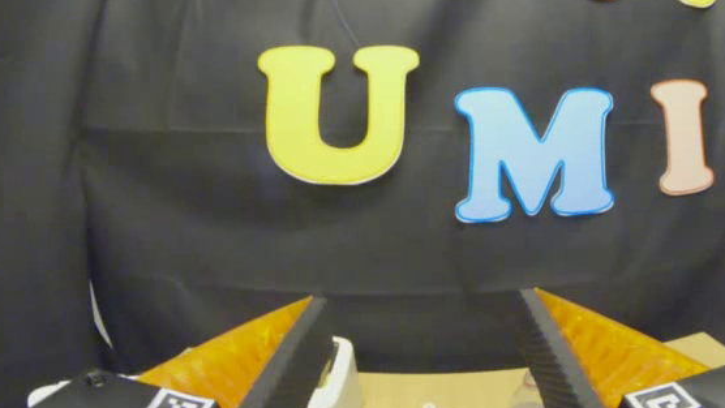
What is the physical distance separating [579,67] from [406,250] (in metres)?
0.430

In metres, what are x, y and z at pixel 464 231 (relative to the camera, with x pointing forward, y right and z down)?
(0.612, 0.151, 0.050)

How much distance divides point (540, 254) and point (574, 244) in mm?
61

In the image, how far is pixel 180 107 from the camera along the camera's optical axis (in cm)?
62.8

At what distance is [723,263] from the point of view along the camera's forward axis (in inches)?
23.82

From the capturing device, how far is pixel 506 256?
617 millimetres

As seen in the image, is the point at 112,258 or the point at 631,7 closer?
the point at 631,7

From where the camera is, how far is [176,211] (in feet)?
2.177

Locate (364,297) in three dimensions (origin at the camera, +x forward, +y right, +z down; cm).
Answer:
(65.5, 0.0, 17.2)

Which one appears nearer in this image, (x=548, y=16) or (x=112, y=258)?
(x=548, y=16)

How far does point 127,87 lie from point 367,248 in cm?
52.0

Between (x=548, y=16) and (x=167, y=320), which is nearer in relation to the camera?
(x=548, y=16)

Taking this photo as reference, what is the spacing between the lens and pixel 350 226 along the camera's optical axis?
2.066 feet

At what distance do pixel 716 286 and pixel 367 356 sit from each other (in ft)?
2.316

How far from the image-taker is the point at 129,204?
674 millimetres

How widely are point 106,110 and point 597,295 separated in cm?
94.9

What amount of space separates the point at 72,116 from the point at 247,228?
41.6 centimetres

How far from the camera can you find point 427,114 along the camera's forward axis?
1.959ft

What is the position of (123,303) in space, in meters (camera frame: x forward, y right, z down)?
(0.723, -0.482, 0.251)

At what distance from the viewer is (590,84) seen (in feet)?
1.844

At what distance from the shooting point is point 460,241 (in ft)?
2.019
